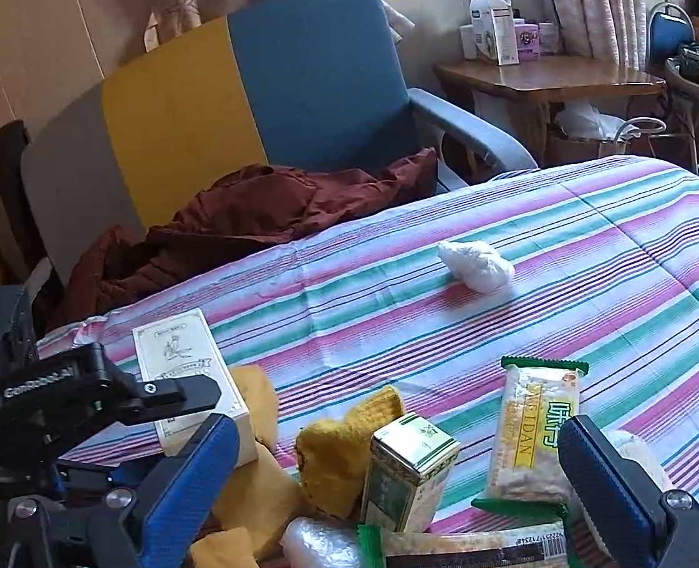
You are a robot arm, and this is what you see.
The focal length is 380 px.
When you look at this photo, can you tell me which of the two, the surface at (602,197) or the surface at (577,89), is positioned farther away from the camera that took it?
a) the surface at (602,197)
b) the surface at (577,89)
b
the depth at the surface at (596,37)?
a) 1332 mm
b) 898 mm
b
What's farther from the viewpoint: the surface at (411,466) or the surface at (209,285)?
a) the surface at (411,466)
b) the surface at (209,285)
b
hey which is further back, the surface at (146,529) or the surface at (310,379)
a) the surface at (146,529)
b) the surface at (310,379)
b
